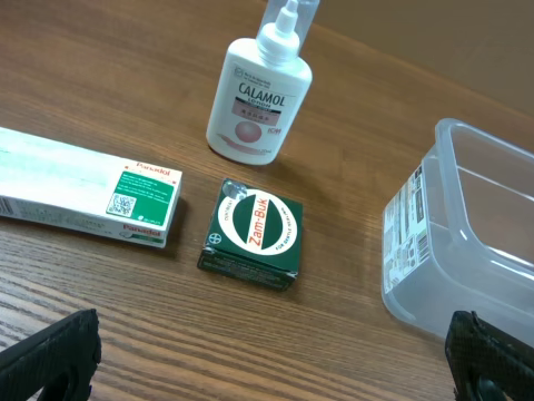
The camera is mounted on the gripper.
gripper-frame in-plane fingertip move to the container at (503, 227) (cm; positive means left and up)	(-20.7, -9.2)
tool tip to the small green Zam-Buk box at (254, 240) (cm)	13.8
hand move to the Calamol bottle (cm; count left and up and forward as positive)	(0.6, 4.1, 18.5)
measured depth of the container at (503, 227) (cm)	32.5
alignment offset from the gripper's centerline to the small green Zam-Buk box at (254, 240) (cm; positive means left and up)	(1.3, -5.2)
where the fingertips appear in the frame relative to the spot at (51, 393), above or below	above
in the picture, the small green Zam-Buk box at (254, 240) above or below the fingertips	above
